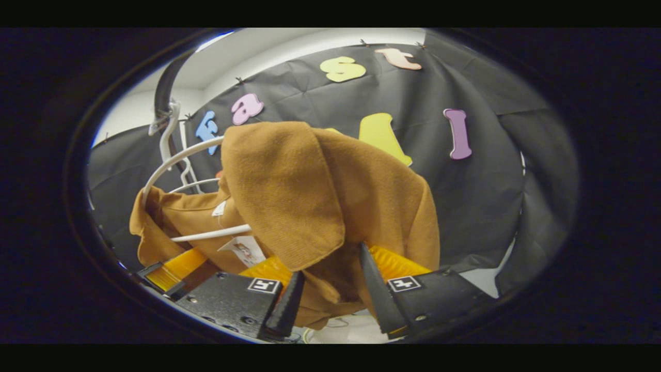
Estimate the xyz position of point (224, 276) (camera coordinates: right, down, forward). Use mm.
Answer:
(-67, 56, 66)

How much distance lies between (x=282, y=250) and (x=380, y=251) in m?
0.080

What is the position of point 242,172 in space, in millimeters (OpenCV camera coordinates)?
(-56, -19, 86)

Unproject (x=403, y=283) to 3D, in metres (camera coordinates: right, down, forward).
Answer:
(0.041, 0.054, 0.068)

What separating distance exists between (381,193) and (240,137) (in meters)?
0.117

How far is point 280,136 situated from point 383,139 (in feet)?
1.749

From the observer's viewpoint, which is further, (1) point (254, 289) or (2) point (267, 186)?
(2) point (267, 186)

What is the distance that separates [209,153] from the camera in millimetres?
739

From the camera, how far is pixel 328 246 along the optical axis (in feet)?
0.343

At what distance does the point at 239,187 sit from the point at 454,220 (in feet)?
2.886

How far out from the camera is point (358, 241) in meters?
0.134

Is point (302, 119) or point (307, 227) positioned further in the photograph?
point (302, 119)

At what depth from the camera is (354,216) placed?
0.409 ft

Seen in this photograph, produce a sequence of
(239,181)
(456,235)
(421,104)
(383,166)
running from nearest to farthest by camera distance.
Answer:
(239,181) < (383,166) < (421,104) < (456,235)

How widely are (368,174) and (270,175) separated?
0.071m

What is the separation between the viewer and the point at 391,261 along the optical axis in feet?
0.339

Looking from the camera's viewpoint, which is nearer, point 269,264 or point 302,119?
point 269,264

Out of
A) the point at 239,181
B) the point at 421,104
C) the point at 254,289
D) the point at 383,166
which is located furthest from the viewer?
the point at 421,104

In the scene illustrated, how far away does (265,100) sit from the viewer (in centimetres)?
50.5

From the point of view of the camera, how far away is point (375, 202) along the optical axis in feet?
0.403

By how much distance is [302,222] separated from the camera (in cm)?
10.2

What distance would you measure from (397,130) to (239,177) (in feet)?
1.921

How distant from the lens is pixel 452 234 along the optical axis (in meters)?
0.639
